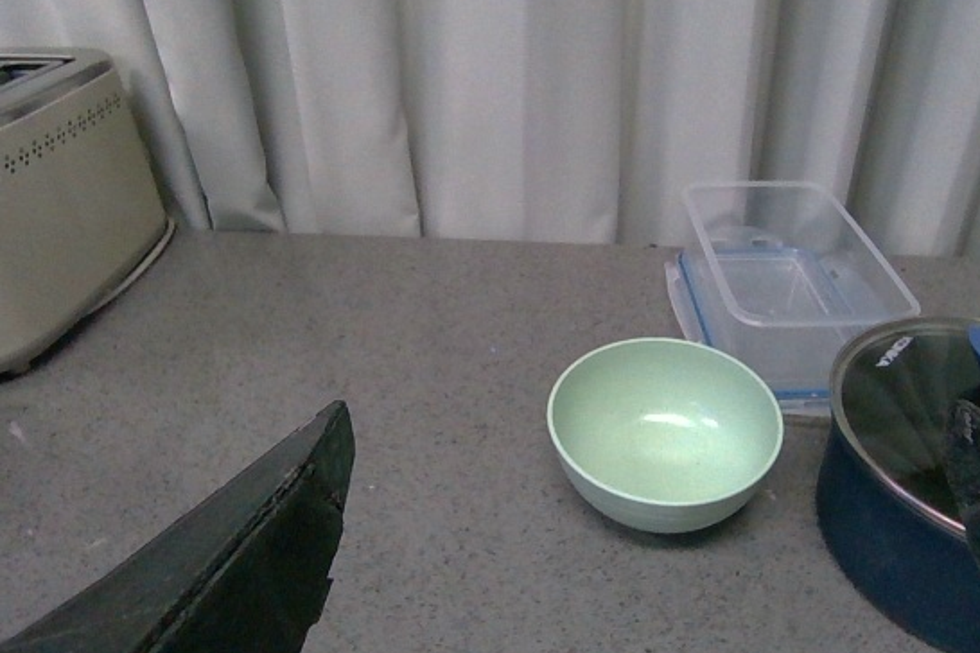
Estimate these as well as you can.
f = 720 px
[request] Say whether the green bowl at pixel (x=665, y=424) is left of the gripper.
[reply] No
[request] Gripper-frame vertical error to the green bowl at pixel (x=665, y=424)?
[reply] Down by 10.4 in
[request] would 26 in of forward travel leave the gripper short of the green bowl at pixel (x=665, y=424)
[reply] No
